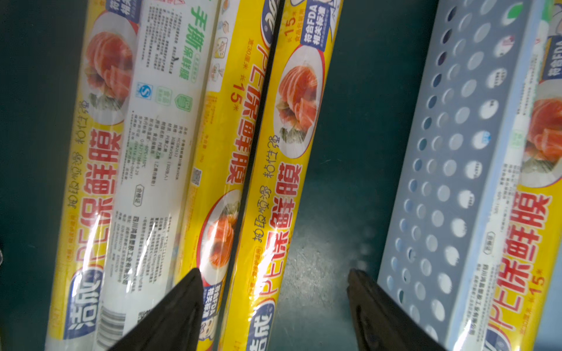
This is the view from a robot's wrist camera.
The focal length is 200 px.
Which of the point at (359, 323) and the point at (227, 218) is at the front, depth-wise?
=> point at (359, 323)
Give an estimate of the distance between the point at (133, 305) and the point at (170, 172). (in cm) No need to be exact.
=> 9
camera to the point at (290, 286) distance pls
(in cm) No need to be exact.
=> 18
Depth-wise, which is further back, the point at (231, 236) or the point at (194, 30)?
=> point at (231, 236)
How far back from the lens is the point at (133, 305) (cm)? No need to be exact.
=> 13
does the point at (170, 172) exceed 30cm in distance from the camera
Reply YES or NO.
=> NO.
